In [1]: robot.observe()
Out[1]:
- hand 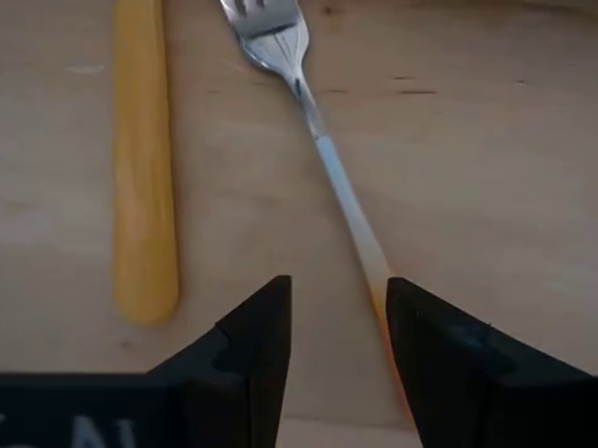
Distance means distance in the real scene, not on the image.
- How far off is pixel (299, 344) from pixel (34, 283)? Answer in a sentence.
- My estimate is 8.3 centimetres.
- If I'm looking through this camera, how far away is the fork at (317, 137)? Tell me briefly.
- Close to 12.0 centimetres.
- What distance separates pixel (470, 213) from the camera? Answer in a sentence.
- I'd say 12.3 centimetres.
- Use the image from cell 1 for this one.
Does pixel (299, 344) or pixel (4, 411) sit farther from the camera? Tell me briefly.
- Pixel (299, 344).
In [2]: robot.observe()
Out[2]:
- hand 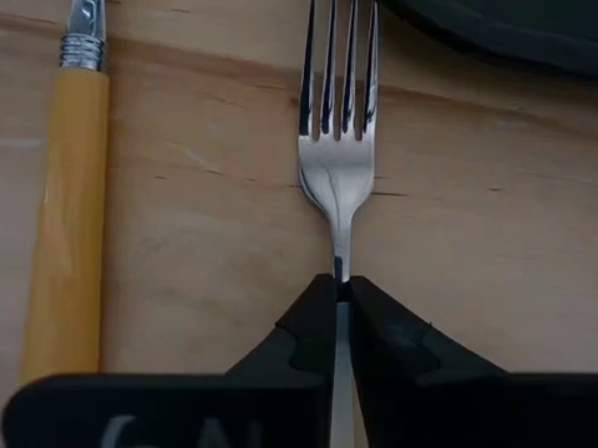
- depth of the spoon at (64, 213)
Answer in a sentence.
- I'd say 9.7 centimetres.
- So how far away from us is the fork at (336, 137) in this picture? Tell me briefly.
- About 10.9 centimetres.
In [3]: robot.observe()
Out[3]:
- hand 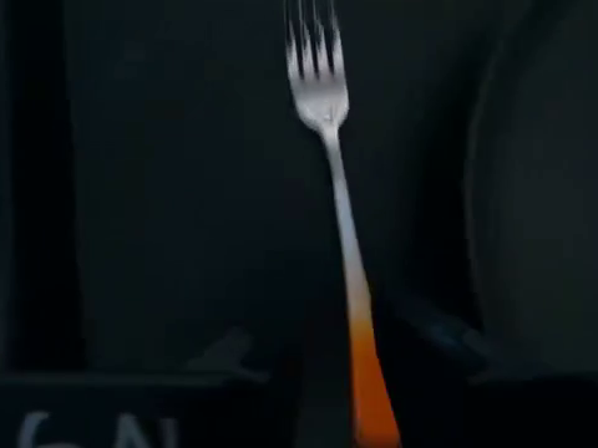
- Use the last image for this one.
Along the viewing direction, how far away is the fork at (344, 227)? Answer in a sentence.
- It's about 15.4 centimetres away.
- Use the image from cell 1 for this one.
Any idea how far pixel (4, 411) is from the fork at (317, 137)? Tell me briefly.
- ~10.0 centimetres
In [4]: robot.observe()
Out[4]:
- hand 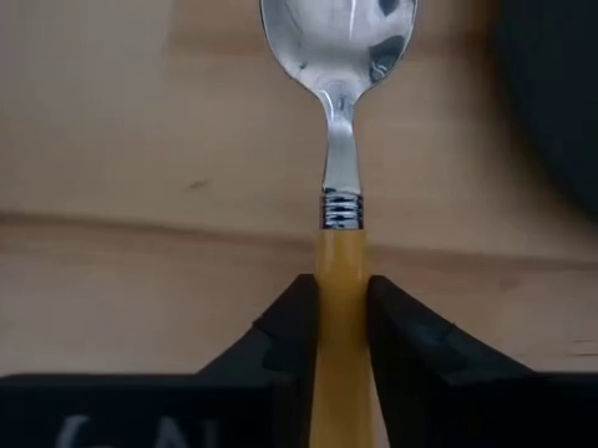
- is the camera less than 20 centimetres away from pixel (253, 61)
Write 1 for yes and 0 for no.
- 1
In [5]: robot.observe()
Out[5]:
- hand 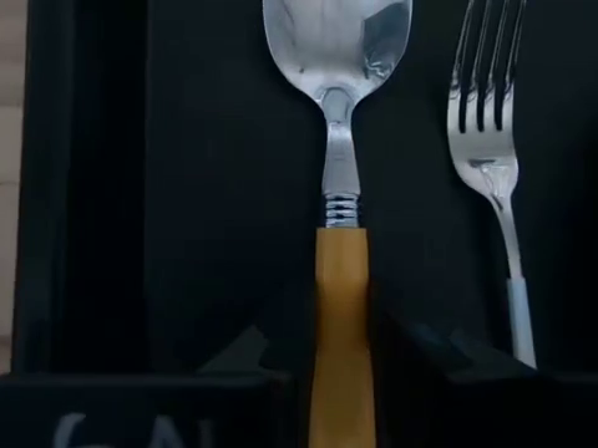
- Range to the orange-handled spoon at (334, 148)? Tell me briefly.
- 10.8 centimetres, roughly.
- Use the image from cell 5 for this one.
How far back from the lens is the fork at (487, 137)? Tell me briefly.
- Somewhere near 11.7 centimetres.
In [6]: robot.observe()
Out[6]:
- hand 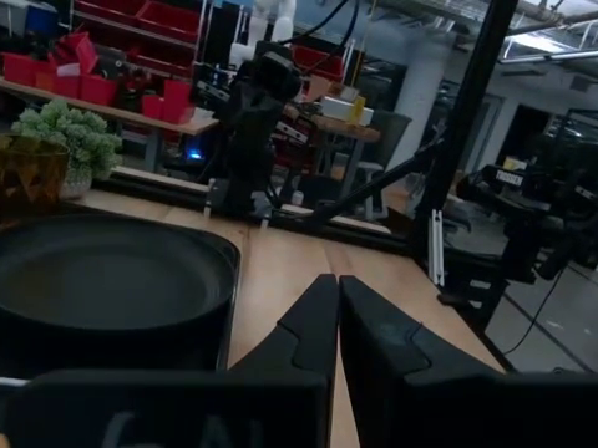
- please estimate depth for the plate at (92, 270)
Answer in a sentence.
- The camera is 46.3 centimetres from the plate at (92, 270).
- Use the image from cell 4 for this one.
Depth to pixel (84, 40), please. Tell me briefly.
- Close to 13.6 centimetres.
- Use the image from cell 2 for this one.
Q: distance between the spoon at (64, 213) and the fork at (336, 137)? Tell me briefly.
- Best guess: 7.1 centimetres.
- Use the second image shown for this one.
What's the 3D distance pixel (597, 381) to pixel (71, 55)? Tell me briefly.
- Straight line: 11.9 centimetres.
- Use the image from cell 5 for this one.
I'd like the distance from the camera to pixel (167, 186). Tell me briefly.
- 10.3 centimetres or so.
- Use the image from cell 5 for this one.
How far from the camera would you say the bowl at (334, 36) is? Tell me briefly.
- 11.3 centimetres from the camera.
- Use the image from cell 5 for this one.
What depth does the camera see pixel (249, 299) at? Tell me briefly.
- Maybe 10.5 centimetres.
